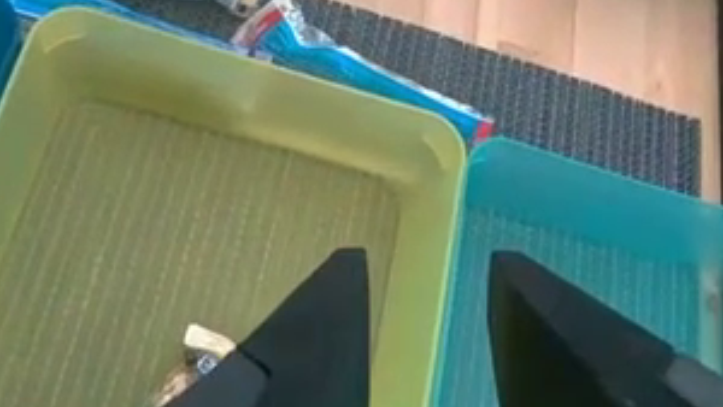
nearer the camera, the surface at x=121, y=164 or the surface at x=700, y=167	The surface at x=121, y=164
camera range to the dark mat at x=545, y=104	444 mm
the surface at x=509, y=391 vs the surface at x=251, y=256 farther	The surface at x=251, y=256
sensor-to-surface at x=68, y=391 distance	330 mm
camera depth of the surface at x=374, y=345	374 mm
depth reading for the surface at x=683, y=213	374 mm
